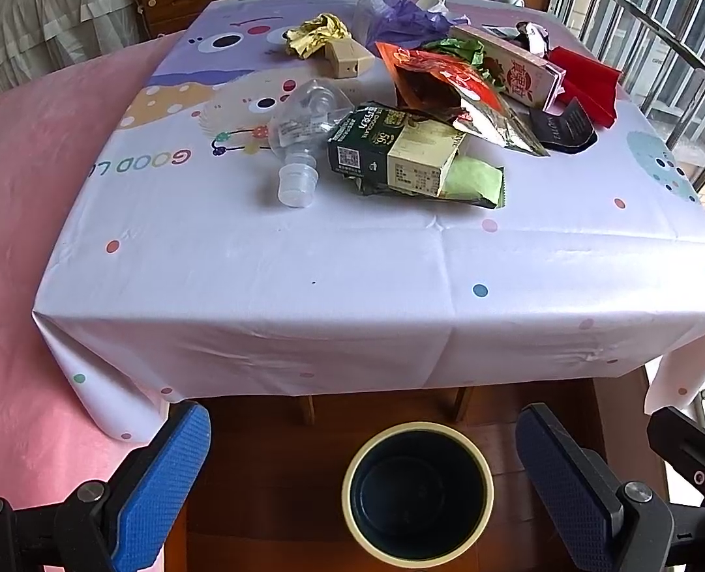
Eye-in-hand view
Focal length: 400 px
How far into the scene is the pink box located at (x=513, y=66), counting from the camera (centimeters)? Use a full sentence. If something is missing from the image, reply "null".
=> In camera coordinates, the pink box located at (x=513, y=66) has a depth of 35.9 centimetres.
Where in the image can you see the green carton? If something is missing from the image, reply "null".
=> (x=397, y=154)
